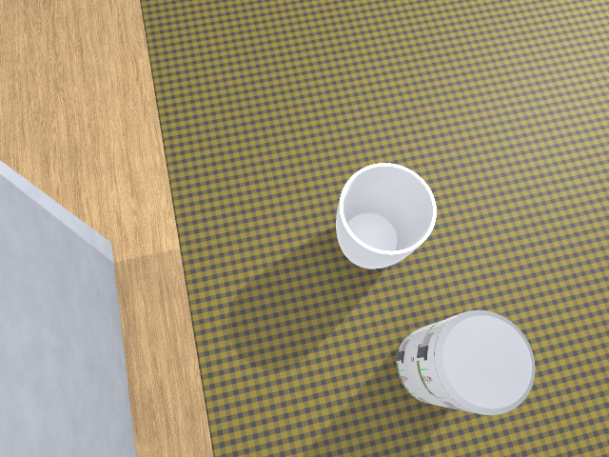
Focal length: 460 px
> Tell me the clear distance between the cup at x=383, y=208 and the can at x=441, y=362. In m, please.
0.056 m
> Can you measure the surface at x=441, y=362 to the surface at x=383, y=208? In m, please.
0.177 m
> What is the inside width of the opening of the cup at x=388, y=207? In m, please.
0.071 m
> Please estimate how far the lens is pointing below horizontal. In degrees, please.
72 deg
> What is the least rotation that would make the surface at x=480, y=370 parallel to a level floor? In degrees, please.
0 deg
